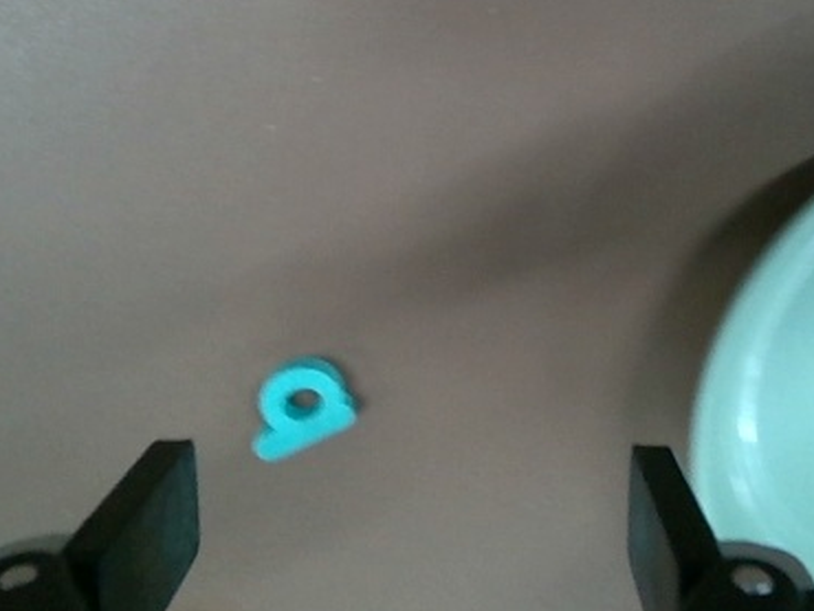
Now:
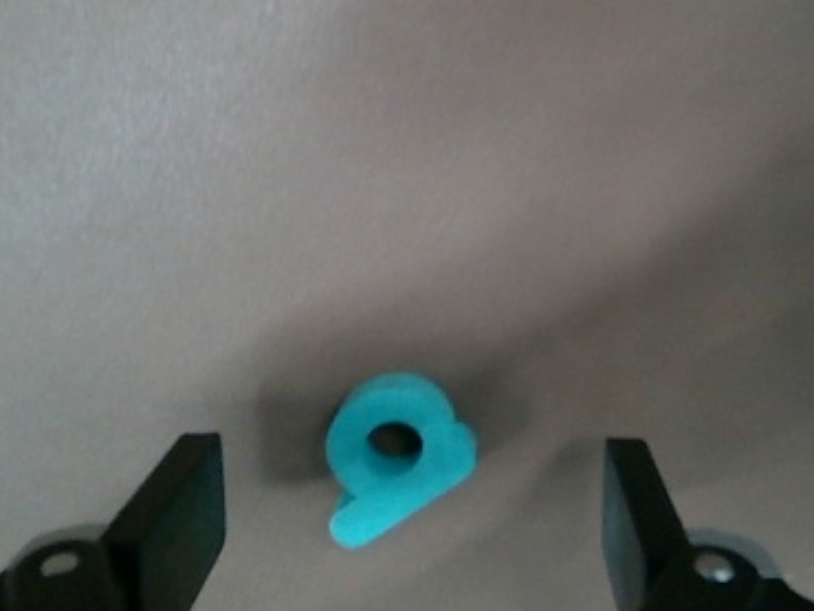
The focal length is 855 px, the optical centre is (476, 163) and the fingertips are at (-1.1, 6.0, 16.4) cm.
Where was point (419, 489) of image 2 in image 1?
[318, 430]
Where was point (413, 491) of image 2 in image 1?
[314, 431]
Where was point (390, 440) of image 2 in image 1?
[302, 398]
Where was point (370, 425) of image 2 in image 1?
[290, 389]
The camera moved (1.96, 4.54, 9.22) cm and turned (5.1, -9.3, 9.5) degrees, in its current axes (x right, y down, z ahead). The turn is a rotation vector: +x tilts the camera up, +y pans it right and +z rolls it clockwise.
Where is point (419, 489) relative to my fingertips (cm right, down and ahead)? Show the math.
Same point in image 1: (318, 430)
Lens distortion: small
Without the rotation = (318, 430) rotated by (-5.1, 9.3, -9.5) degrees = (508, 524)
Shift in x = 508 - 419 = 89 px
Pixels from centre = 508 - 476 = 32 px
Depth = (focal length * move right - pixels from centre * move ahead) / shift = (855 * 1.96 - 32 * 9.22) / 89 = (1675.8 - 295.04) / 89 = 1380.76 / 89 = 15.5 cm
Right of the camera = (x - centre x) * depth / focal length = (419 - 476) * 15.5 / 855 = -1.0 cm
Down from the camera = (y - centre y) * depth / focal length = (489 - 163) * 15.5 / 855 = 5.9 cm
Offset = (right, down, depth) - fingertips = (-1.0, 5.9, 15.5) - (-1.1, 6.0, 16.4) = (0.1, -0.1, -0.9) cm
Would closing now pinch that exact spot? yes
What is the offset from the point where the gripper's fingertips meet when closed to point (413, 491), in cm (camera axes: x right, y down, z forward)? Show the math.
Same point in image 1: (314, 431)
Lens distortion: small
Without the rotation = (314, 431) rotated by (-5.1, 9.3, -9.5) degrees = (505, 525)
Shift in x = 505 - 413 = 92 px
Pixels from centre = 505 - 476 = 29 px
Depth = (focal length * move right - pixels from centre * move ahead) / shift = (855 * 1.96 - 29 * 9.22) / 92 = (1675.8 - 267.38) / 92 = 1408.42 / 92 = 15.3 cm
Right of the camera = (x - centre x) * depth / focal length = (413 - 476) * 15.3 / 855 = -1.1 cm
Down from the camera = (y - centre y) * depth / focal length = (491 - 163) * 15.3 / 855 = 5.9 cm
Offset = (right, down, depth) - fingertips = (-1.1, 5.9, 15.3) - (-1.1, 6.0, 16.4) = (0.0, -0.1, -1.1) cm
Would closing now pinch that exact spot? yes
